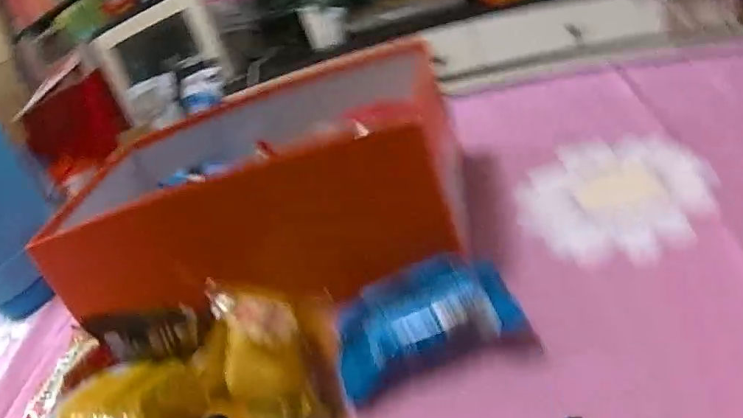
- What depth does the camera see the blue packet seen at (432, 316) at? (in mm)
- 248 millimetres
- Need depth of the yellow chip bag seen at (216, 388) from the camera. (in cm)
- 24.0 centimetres
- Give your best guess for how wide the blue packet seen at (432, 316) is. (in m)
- 0.051 metres
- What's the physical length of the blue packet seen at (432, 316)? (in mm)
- 88 millimetres
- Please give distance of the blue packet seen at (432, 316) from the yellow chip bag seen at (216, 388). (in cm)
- 10.4 centimetres
